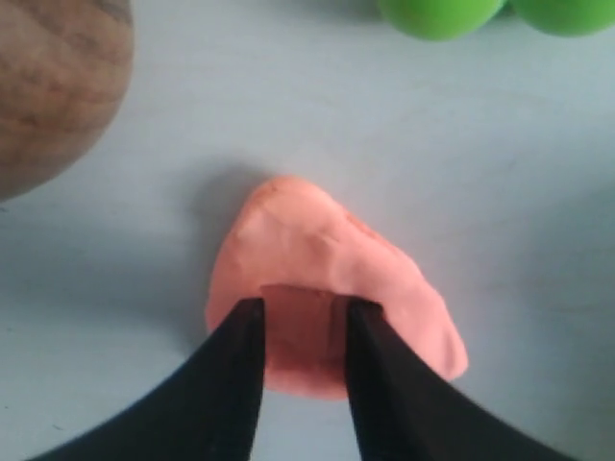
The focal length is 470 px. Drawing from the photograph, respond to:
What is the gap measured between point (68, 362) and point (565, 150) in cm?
15.2

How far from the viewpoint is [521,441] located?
64 mm

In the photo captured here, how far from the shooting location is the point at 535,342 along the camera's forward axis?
136 millimetres

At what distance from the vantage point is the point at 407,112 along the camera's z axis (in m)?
0.122

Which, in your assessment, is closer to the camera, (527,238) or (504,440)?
(504,440)

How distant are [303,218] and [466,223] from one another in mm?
46

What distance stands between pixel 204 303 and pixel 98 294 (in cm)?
3.0

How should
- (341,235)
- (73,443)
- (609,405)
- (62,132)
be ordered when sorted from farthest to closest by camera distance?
(609,405) → (341,235) → (62,132) → (73,443)

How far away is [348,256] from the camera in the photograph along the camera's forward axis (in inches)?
4.44

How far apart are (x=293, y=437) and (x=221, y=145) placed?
91 mm

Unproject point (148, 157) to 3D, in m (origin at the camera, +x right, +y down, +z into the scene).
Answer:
(-0.042, -0.014, 0.127)

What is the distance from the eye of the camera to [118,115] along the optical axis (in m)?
0.124

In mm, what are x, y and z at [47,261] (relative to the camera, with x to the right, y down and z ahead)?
(-73, 15, 135)

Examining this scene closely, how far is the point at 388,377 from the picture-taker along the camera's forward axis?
81 millimetres

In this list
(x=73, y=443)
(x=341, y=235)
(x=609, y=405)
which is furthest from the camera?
(x=609, y=405)

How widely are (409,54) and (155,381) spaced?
0.118 m

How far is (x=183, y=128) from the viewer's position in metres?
0.125

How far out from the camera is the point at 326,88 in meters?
0.121

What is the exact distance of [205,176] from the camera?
0.127 meters

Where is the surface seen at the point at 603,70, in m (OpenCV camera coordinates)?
(0.073, -0.034, 0.118)

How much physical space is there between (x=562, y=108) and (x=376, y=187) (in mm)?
50

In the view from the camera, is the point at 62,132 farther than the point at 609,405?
No

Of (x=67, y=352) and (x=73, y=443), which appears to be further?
(x=67, y=352)
